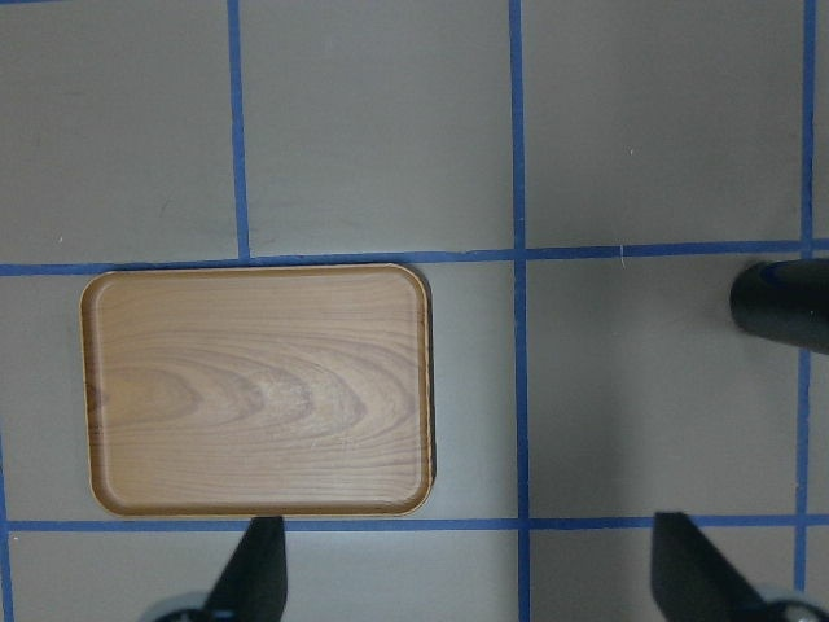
On which side, left or right, of the fingers is the tray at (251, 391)?
A. left B. right
Answer: A
In this picture, how far from the camera is the tray?
A. 53.8 centimetres B. 86.4 centimetres
Answer: A
